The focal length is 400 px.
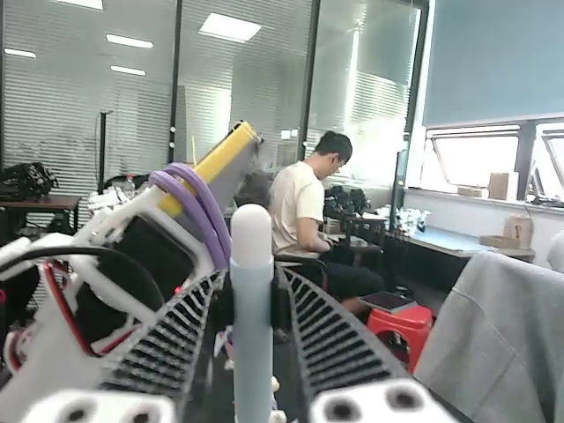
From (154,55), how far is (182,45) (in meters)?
0.19

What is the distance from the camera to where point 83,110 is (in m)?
2.37

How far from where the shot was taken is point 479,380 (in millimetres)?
634

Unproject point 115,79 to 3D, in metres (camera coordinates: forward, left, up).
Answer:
(2.409, 0.973, 0.769)

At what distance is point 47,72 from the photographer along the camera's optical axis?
2.28 m

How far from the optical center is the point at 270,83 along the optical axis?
9.043 ft

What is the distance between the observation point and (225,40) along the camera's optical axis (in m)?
2.62

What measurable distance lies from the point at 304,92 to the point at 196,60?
2.536ft

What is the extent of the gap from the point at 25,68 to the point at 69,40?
290 mm

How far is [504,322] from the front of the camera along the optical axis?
0.62 m

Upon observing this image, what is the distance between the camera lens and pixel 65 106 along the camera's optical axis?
7.653 feet

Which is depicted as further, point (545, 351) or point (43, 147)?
point (43, 147)

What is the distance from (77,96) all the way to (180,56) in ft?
2.17

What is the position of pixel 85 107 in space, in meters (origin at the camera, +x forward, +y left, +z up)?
(2.366, 1.137, 0.589)

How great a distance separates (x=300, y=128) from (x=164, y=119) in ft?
3.07

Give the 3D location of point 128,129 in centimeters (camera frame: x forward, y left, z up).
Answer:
(246.3, 92.0, 48.4)

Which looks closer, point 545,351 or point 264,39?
point 545,351

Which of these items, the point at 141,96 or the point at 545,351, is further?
the point at 141,96

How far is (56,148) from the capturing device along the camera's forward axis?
2.34 m

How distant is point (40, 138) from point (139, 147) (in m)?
0.53

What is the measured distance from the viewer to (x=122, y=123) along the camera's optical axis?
2.45m
